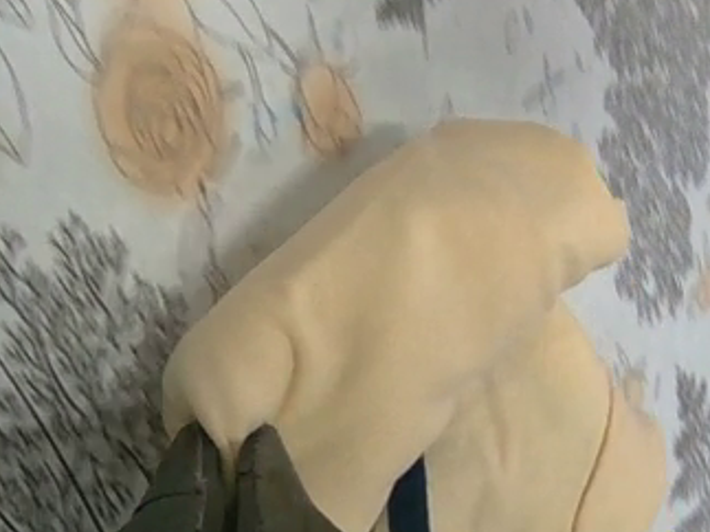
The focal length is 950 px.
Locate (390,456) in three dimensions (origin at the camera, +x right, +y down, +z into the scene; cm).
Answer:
(0.5, 3.0, 15.2)

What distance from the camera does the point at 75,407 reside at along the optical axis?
140 mm

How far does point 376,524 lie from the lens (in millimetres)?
162

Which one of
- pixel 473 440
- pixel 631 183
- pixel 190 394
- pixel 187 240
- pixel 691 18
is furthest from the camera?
pixel 691 18

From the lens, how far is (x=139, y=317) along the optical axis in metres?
0.149

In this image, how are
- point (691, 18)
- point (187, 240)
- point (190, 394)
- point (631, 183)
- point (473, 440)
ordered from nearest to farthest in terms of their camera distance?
point (190, 394) → point (187, 240) → point (473, 440) → point (631, 183) → point (691, 18)

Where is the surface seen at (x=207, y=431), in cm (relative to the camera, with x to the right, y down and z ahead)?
(-2.1, 2.4, 13.3)

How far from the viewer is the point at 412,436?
6.04 inches

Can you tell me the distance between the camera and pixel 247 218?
168mm

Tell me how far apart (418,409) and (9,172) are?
73 millimetres

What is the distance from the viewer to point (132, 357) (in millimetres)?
148

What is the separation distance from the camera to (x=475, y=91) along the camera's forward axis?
221mm

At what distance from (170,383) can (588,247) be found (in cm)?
7.9

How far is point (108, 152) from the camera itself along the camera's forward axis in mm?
147

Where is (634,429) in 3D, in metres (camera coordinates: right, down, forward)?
(0.060, 0.036, 0.216)

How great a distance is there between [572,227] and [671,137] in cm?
13.9

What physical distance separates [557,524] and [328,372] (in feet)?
0.255

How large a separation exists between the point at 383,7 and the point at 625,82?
0.102m

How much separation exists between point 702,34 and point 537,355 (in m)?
0.166

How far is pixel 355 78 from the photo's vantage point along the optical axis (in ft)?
0.627

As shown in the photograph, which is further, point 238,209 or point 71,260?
point 238,209

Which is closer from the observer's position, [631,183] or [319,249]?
[319,249]
